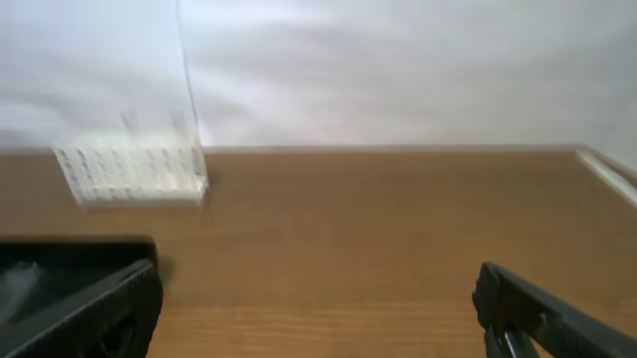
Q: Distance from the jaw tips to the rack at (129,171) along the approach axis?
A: 0.291 m.
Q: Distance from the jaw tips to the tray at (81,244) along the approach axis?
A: 0.155 m.
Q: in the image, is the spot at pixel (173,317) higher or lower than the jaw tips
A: Lower.
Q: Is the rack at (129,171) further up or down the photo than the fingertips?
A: Up.
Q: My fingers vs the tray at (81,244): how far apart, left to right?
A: Left 0.253 m.
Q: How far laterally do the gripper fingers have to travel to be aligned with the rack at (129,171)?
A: Left 0.277 m.
